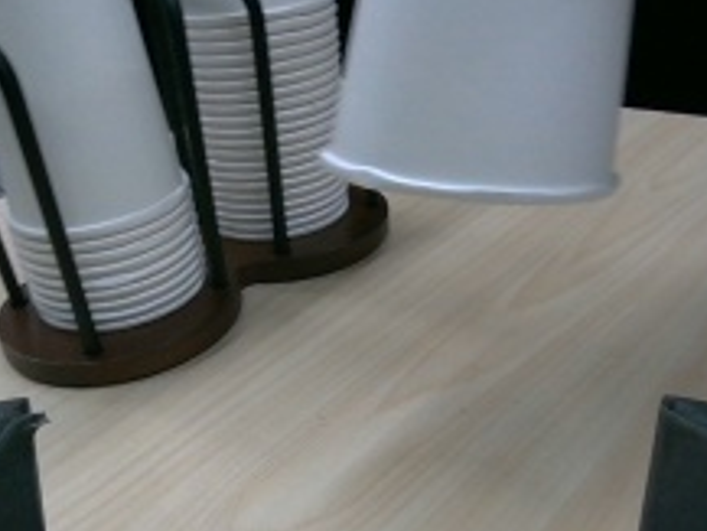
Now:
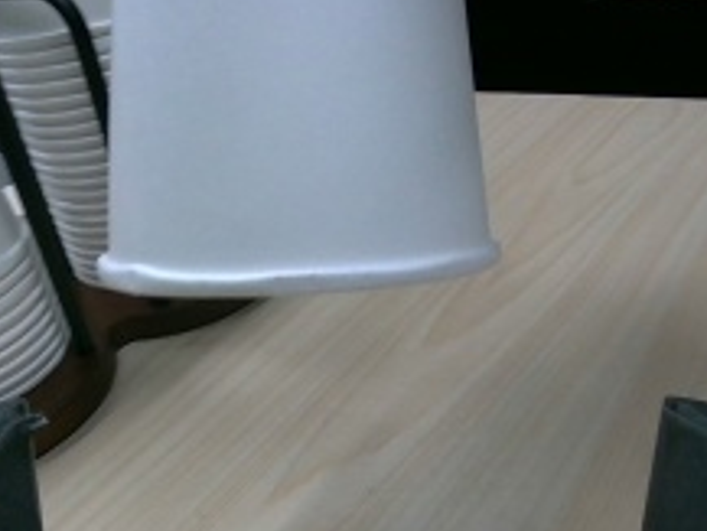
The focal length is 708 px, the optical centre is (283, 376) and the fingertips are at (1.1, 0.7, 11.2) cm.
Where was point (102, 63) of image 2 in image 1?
[271, 41]
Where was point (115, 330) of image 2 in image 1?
[242, 272]
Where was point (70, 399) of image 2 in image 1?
[205, 321]
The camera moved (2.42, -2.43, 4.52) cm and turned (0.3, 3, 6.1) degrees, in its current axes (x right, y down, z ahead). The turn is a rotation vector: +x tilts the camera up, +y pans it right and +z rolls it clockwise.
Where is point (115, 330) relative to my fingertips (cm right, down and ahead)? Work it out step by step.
Same point in image 1: (242, 272)
Lens distortion: small
Without the rotation = (242, 272) rotated by (-0.3, -3, -6.1) degrees = (194, 282)
Parallax in x = 194 - 115 = 79 px
Pixels from centre = 194 - 283 = -89 px
Depth = (focal length × move right - pixels from centre × move ahead) / parallax = (708 × 2.42 - (-89) × 4.52) / 79 = (1713.36 - (-402.28)) / 79 = 2115.64 / 79 = 26.8 cm
Right of the camera = (x - centre x) × depth / focal length = (115 - 283) × 26.8 / 708 = -6.4 cm
Down from the camera = (y - centre y) × depth / focal length = (330 - 376) × 26.8 / 708 = -1.7 cm
Offset = (right, down, depth) - fingertips = (-6.4, -1.7, 26.8) - (1.1, 0.7, 11.2) = (-7.5, -2.4, 15.6) cm
Would closing now pinch that exact spot? no
